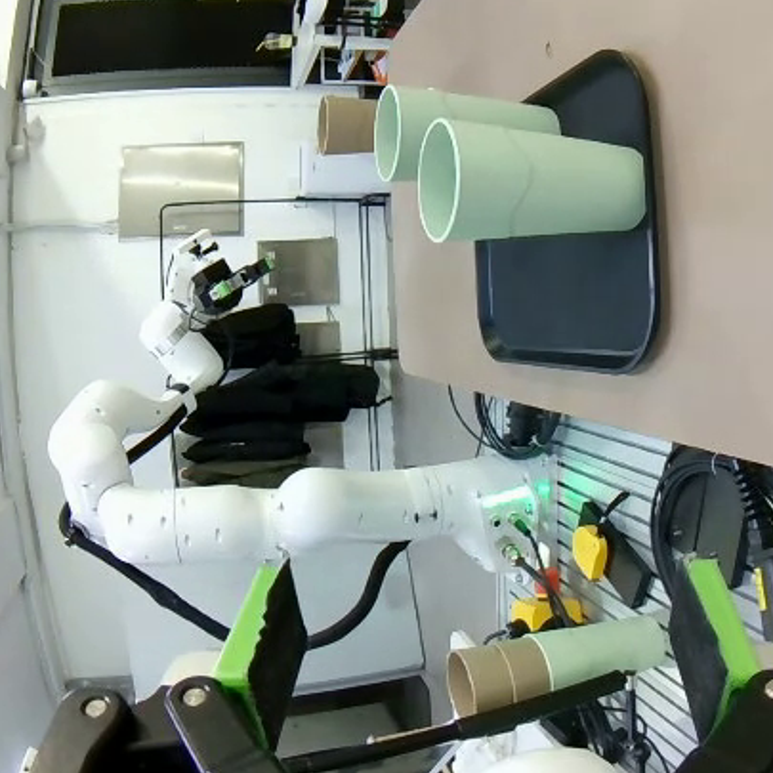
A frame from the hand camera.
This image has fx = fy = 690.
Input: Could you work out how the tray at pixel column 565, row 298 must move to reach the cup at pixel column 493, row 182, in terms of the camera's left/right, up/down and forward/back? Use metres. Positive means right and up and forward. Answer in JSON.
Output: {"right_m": -0.074, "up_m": 0.053, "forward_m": -0.195}
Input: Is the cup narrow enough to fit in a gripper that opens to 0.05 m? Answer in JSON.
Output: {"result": false}
